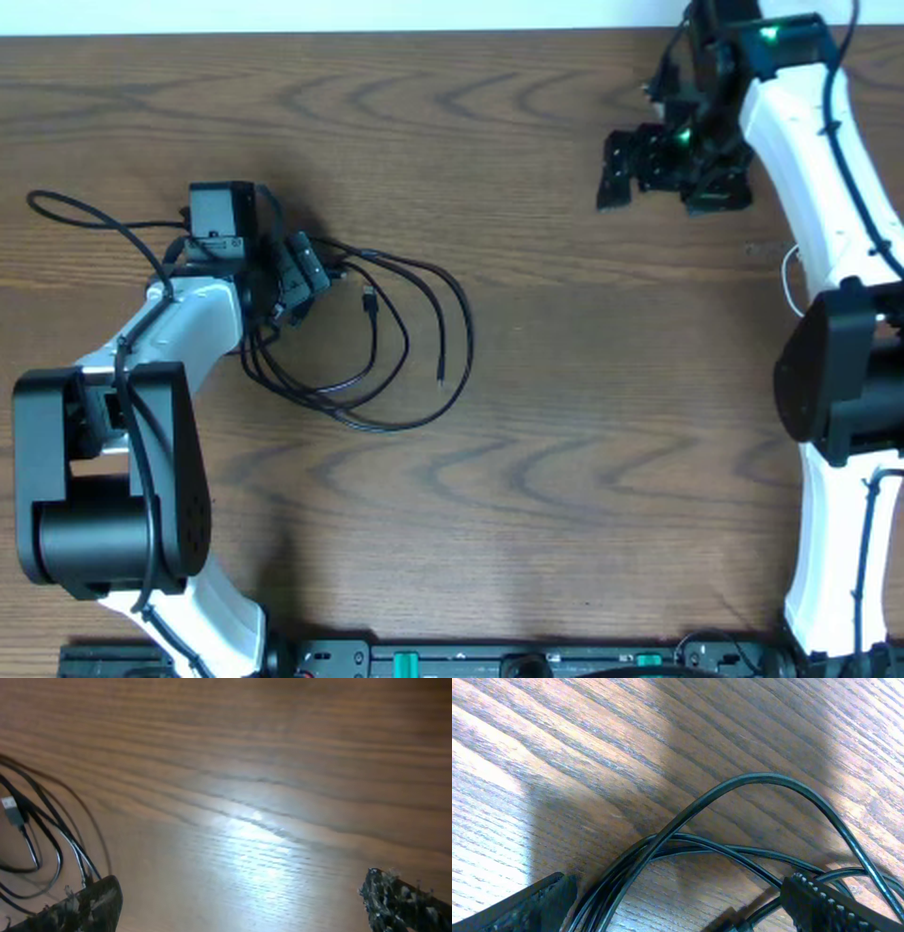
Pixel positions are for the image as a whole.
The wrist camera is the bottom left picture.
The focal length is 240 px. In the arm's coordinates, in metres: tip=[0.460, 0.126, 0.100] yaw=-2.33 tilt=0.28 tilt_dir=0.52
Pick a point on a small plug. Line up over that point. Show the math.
Small plug: at (11, 805)
Where the gripper would land: (272, 808)
Offset right in the picture: about -0.305 m
Offset up in the picture: about -0.029 m
Picture right, in the arm's axes = (cos(yaw), sin(yaw)) = (cos(-2.33), sin(-2.33)) = (-0.688, -0.725)
Picture up, in the arm's axes = (-sin(yaw), cos(yaw)) = (0.725, -0.688)
Move = offset right * picture right + offset up * picture up = -0.305 * (-0.688, -0.725) + (-0.029) * (0.725, -0.688) = (0.189, 0.241) m
Target = tip + move = (0.460, 0.126) + (0.189, 0.241) = (0.649, 0.367) m
Length of the move = sqrt(0.189^2 + 0.241^2) = 0.306 m
Lined up to begin with (within 0.02 m)? 0.306 >= 0.02, so no
